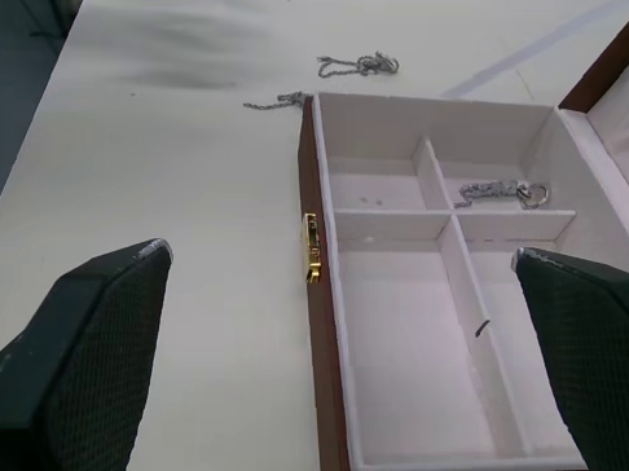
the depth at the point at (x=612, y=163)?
It's 0.309 m away.
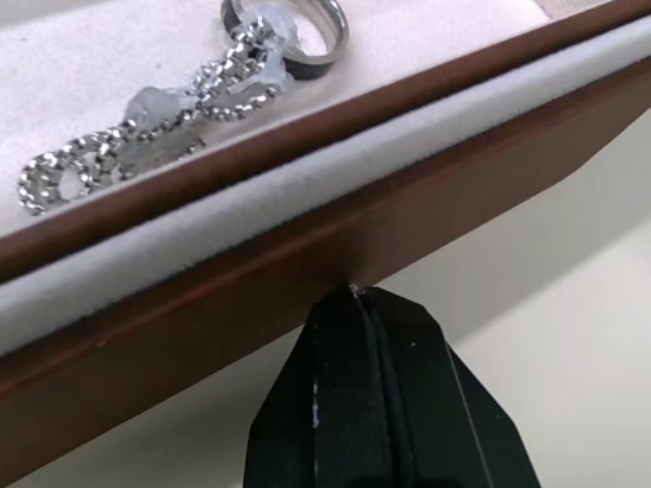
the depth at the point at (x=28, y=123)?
It's 0.107 m away.
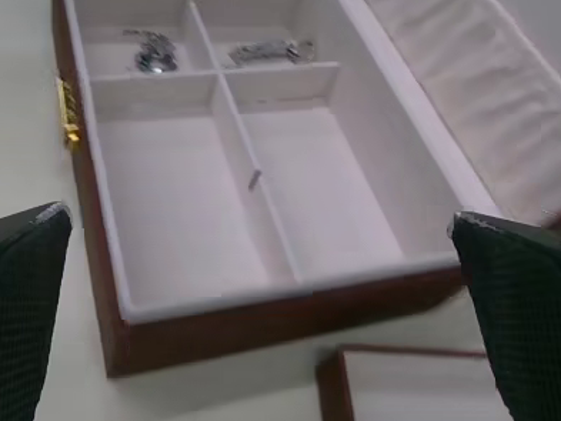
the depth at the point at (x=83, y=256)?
It's 0.247 m away.
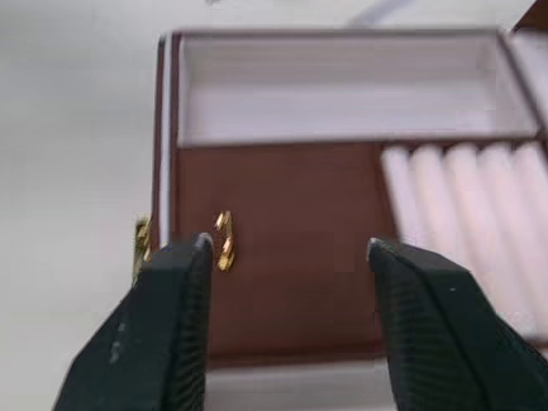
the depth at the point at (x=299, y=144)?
It's 0.185 m away.
